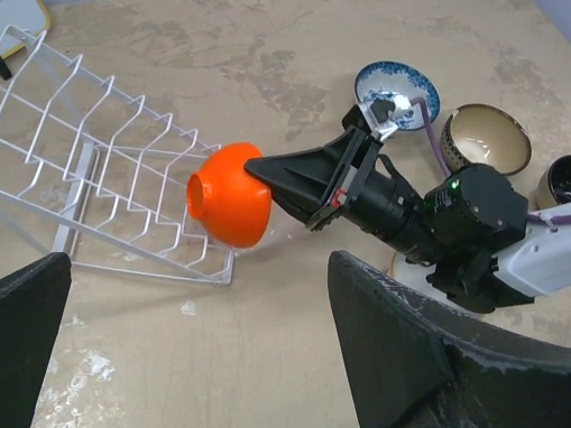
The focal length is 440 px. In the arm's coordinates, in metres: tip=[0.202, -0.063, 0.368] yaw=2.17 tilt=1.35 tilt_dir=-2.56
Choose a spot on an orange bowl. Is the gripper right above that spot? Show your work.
Orange bowl: at (228, 201)
Going straight down, the gripper lands at: (185, 378)
Gap right in the image ≈ 0.032 m
Gap up in the image ≈ 0.138 m
Image right, in the arm's axes = (cos(yaw), sin(yaw)) = (cos(2.17), sin(2.17)) = (-0.564, 0.826)
Image up, in the arm's axes = (-sin(yaw), cos(yaw)) = (-0.826, -0.564)
Move = gap right × image right + gap up × image up = 0.032 × (-0.564, 0.826) + 0.138 × (-0.826, -0.564) = (-0.132, -0.051) m
Target = tip + move = (0.202, -0.063) + (-0.132, -0.051) = (0.070, -0.114) m
Length of the move = √((-0.132)² + (-0.051)²) = 0.142 m
Lined up (within 0.02 m)? 0.142 ≥ 0.02, so no
